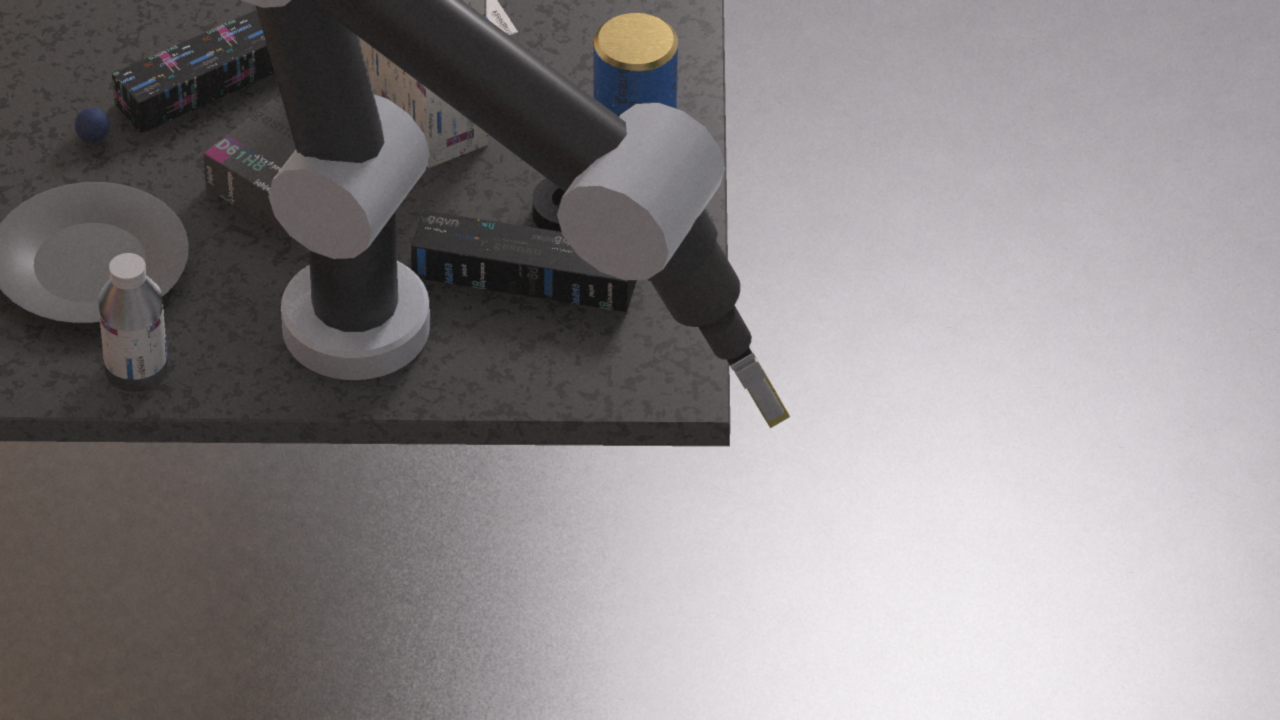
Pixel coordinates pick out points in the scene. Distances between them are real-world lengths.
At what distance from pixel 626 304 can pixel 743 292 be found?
1.10 meters

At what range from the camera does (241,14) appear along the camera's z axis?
4.68m

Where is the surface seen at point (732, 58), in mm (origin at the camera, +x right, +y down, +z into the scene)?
(104, -338, 5769)

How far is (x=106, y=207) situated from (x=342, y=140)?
367 mm

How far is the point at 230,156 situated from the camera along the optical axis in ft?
14.74

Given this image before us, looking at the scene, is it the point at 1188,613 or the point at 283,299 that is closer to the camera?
the point at 283,299

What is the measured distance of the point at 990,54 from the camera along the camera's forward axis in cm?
577.8

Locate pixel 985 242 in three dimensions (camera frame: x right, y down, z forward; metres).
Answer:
(0.374, -0.127, 5.571)

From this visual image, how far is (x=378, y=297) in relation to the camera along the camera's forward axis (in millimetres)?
4339

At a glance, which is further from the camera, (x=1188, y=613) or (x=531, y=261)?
(x=1188, y=613)

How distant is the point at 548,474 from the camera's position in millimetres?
5329

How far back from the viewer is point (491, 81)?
4.03 meters

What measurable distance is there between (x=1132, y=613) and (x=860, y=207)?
25.07 inches

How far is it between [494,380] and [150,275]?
12.60 inches

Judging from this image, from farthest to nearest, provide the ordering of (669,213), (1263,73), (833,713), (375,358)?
(1263,73) → (833,713) → (375,358) → (669,213)

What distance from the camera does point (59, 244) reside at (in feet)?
14.67

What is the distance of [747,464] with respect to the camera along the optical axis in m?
5.34
